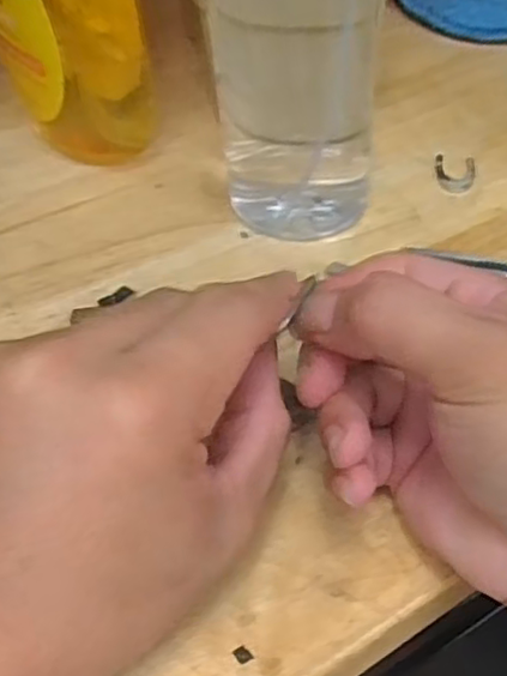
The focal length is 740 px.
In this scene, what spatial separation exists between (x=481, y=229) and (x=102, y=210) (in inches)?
7.18

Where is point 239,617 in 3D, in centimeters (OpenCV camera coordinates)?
(-0.6, 9.1, 23.5)

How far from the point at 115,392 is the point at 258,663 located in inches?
4.37

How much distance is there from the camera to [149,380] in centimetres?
16.9

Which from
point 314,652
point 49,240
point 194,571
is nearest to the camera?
point 194,571

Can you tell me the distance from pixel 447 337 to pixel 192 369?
0.229ft

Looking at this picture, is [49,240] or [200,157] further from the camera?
[200,157]

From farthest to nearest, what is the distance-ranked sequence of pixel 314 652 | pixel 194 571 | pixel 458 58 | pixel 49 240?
pixel 458 58 → pixel 49 240 → pixel 314 652 → pixel 194 571

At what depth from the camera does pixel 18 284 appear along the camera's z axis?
1.154ft

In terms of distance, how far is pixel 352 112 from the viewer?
32.9 cm

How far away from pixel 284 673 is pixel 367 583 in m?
0.04

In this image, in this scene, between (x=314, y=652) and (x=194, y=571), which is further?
(x=314, y=652)

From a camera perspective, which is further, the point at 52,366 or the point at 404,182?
the point at 404,182

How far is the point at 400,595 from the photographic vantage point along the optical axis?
9.24 inches

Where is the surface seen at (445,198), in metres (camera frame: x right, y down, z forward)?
(0.097, -0.069, 0.385)

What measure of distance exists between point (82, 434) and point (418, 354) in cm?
9.0

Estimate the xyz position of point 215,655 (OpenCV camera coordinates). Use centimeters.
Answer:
(-1.3, 9.9, 22.4)

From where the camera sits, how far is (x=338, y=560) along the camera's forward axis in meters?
0.25

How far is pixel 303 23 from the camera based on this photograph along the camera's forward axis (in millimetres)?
311

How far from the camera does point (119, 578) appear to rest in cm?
17.4

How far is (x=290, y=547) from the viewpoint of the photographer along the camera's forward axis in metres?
0.25

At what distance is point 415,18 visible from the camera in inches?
19.77

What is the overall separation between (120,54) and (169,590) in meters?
0.29
